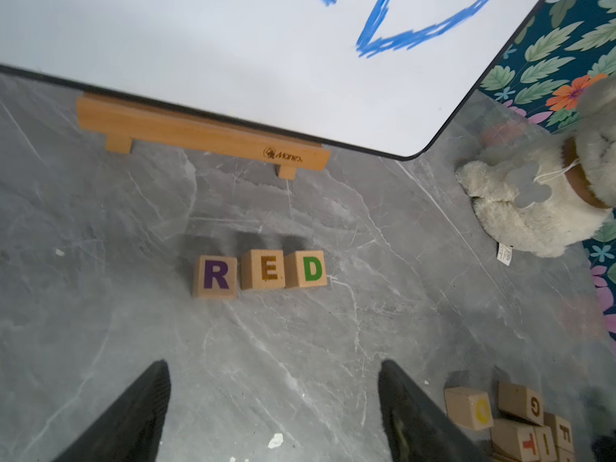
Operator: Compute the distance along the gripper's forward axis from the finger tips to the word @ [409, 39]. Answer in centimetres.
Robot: 18.3 cm.
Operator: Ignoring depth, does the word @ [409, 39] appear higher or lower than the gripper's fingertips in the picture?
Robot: Higher.
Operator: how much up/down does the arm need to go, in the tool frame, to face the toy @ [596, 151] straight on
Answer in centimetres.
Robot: 2.1 cm up.
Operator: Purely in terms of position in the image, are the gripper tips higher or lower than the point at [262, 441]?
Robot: Higher.
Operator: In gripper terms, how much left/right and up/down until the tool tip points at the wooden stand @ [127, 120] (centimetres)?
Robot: 10.2 cm to the left; 6.1 cm up.
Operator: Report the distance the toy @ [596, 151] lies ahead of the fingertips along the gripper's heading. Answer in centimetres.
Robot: 21.5 cm.
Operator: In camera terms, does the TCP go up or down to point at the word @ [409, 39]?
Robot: Up.
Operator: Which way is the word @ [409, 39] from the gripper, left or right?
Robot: Right.
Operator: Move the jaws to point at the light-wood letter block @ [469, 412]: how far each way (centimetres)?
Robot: 19.2 cm to the right; 19.8 cm down.
